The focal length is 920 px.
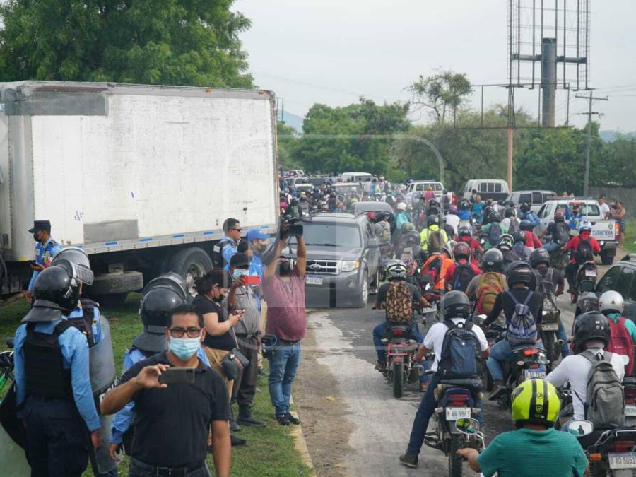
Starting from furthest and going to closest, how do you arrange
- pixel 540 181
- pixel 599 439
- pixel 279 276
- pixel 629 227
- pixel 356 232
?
pixel 540 181 → pixel 629 227 → pixel 356 232 → pixel 279 276 → pixel 599 439

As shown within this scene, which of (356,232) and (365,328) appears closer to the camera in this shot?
(365,328)

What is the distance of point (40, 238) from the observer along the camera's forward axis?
12007mm

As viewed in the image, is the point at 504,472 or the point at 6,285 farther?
the point at 6,285

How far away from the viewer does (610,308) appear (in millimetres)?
8967

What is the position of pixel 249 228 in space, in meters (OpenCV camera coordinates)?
(-1.35, -0.19, 18.15)

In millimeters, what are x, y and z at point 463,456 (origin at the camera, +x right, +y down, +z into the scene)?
(756, 1134, 4802)

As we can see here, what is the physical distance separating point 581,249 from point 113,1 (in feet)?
39.2

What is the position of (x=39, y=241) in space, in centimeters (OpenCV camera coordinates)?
(-362, 4, 1205)

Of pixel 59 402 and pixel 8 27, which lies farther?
pixel 8 27

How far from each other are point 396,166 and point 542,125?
53.7ft

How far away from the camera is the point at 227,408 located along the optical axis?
483cm

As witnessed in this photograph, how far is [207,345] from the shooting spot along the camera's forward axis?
8.12 meters

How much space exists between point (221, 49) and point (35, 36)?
4.58 metres

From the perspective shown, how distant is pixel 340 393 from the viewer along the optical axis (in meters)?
11.3

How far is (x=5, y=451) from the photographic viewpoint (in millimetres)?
5979

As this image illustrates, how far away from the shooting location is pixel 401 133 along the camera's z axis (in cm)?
3199

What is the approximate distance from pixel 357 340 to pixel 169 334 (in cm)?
1016

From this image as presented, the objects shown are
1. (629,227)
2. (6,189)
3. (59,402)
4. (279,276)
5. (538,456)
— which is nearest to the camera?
(538,456)

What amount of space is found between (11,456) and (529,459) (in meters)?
3.35

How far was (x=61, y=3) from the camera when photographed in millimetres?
21040

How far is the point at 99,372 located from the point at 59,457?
63 centimetres

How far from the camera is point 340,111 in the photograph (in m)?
30.7
